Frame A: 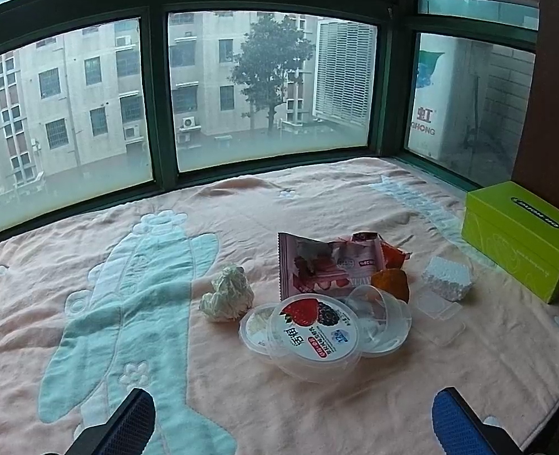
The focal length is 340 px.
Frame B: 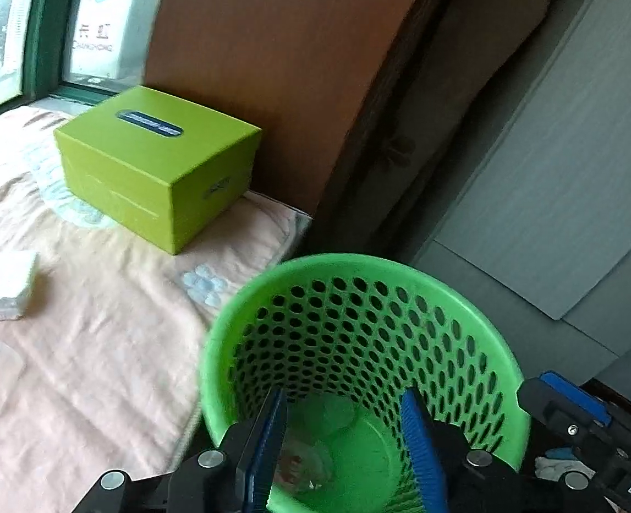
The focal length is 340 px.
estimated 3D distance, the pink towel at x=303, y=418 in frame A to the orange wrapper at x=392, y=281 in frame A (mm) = 172
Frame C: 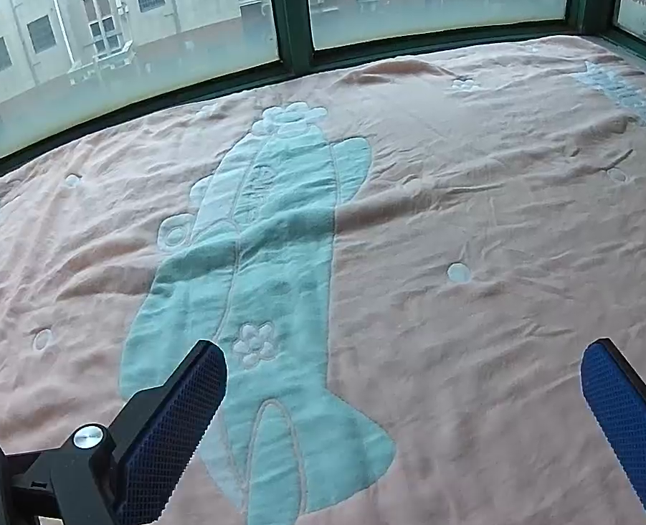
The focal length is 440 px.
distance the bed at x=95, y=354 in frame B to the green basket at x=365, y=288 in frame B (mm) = 270
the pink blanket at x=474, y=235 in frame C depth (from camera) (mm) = 368
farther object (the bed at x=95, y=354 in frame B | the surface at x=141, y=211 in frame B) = surface at x=141, y=211 in frame B
